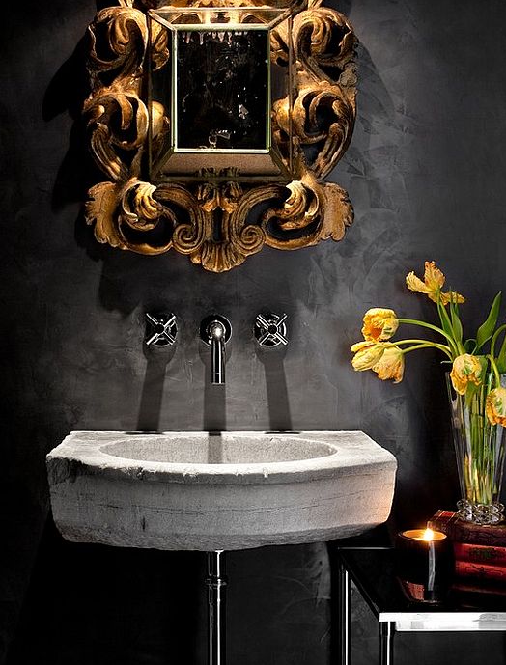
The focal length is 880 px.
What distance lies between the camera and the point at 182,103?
180cm

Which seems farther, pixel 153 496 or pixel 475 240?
pixel 475 240

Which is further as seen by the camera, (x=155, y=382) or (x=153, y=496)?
(x=155, y=382)

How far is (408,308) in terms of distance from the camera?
190 cm

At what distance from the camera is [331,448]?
169 centimetres

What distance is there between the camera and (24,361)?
1865 millimetres

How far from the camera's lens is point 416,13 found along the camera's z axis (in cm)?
189

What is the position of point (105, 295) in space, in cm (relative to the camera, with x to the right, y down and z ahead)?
(-31, -8, 187)

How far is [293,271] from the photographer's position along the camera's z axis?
1.89m

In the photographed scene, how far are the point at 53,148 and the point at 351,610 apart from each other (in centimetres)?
118

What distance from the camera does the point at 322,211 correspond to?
1863 mm

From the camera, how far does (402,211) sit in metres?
1.90

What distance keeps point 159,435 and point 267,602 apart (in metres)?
0.43

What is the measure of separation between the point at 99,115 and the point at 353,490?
93 centimetres

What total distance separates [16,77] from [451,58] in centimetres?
93

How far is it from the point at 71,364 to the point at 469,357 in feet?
2.70

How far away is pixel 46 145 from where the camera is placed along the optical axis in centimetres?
187

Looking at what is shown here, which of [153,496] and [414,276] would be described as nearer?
[153,496]

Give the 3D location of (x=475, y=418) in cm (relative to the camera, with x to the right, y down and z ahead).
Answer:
(41, 16, 162)

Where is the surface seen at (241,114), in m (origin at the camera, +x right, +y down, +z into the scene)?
(-0.02, -0.45, 1.81)

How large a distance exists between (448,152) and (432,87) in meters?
0.14
